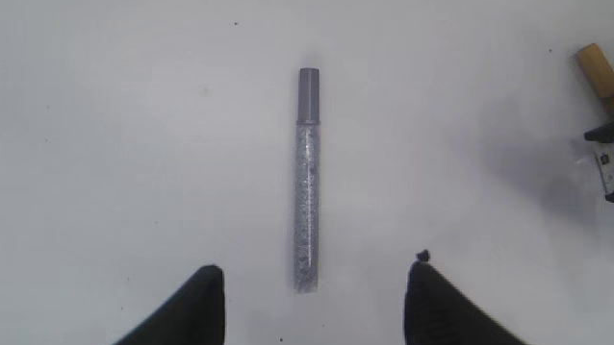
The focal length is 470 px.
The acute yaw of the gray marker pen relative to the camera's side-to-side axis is 90 degrees.
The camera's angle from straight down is 5 degrees.
